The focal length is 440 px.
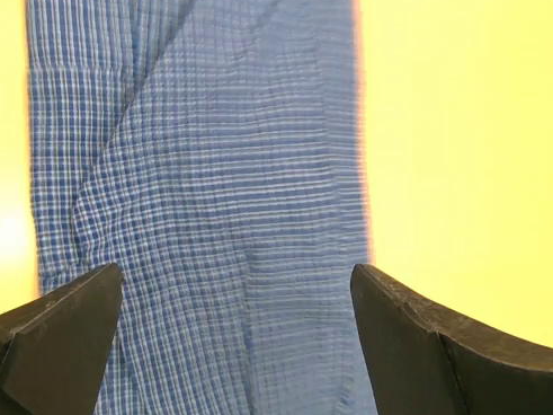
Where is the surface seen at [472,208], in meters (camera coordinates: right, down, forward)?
(0.191, 0.001, 0.439)

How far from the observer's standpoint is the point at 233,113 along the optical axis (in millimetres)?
339

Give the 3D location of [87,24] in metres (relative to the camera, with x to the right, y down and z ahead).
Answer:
(-0.129, -0.124, 0.296)

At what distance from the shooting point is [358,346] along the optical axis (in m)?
0.360

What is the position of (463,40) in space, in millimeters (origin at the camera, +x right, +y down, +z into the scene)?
(187, -167, 456)

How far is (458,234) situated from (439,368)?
374 mm

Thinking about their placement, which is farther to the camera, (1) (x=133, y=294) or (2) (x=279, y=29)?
(2) (x=279, y=29)

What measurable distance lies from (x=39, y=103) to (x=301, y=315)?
235 millimetres

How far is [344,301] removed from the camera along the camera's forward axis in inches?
14.04

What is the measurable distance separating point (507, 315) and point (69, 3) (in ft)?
1.534

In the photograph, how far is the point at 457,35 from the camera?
17.85 inches

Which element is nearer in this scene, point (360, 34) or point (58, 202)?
point (58, 202)

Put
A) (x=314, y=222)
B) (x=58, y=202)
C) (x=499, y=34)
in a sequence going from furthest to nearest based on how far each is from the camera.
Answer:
(x=499, y=34)
(x=314, y=222)
(x=58, y=202)

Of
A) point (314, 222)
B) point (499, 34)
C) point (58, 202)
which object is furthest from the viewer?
point (499, 34)

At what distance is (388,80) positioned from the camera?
0.408m

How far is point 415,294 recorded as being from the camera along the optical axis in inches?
4.39

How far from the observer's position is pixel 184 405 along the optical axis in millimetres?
292

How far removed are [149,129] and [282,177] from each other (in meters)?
0.108

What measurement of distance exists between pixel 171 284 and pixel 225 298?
41mm

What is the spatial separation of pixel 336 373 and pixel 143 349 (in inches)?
6.07

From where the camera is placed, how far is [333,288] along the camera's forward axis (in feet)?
1.158

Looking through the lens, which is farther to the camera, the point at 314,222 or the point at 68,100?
the point at 314,222

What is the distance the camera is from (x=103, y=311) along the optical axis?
0.131 m
